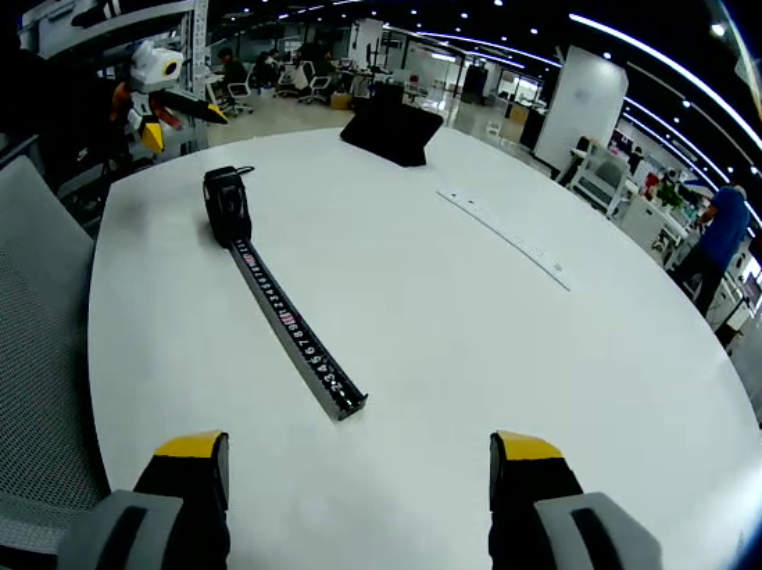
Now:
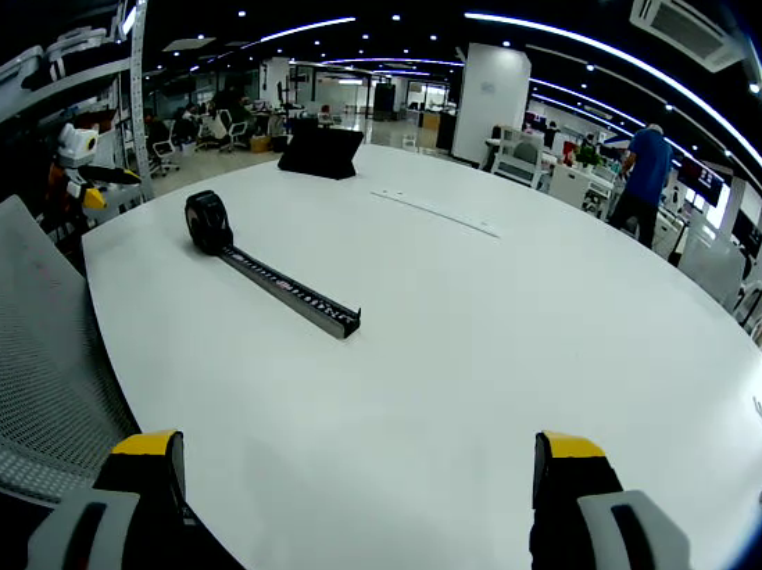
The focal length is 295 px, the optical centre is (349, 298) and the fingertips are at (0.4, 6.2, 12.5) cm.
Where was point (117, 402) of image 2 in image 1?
[86, 432]
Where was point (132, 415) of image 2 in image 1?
[99, 451]
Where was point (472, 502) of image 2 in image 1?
out of view
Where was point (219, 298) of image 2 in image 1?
[214, 315]
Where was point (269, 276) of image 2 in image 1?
[275, 301]
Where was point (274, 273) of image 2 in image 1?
[282, 298]
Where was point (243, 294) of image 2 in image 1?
[243, 316]
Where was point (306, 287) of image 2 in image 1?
[311, 332]
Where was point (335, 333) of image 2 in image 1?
[330, 411]
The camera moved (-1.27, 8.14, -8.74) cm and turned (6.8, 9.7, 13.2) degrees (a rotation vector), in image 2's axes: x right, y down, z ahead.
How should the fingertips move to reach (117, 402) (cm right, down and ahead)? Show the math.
Same point in image 1: (86, 432)
Lens distortion: too large to triangulate
Estimated depth ≈ 20.9 cm
Right of the camera ≈ -22.8 cm
Down from the camera ≈ 10.3 cm
From the fingertips = (right, down, depth) - fingertips = (-22.8, 10.3, 20.9) - (0.4, 6.2, 12.5) = (-23.2, 4.1, 8.4) cm
If I closed now, would that point be between the fingertips? no
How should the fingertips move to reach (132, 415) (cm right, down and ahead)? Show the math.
Same point in image 1: (99, 451)
Lens distortion: too large to triangulate
Estimated depth ≈ 19.8 cm
Right of the camera ≈ -19.7 cm
Down from the camera ≈ 10.6 cm
From the fingertips = (right, down, depth) - fingertips = (-19.7, 10.6, 19.8) - (0.4, 6.2, 12.5) = (-20.1, 4.4, 7.3) cm
If I closed now, would that point be between the fingertips? no
